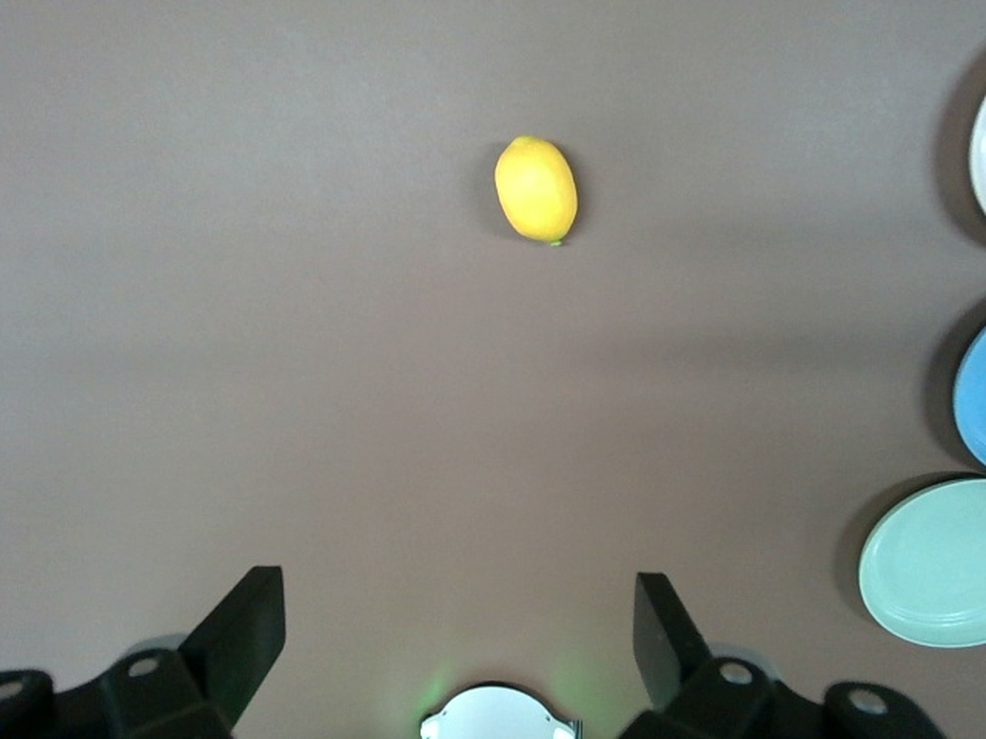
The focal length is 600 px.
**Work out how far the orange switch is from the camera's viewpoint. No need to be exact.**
No orange switch in view, so I can't say.

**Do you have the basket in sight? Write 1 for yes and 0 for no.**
0

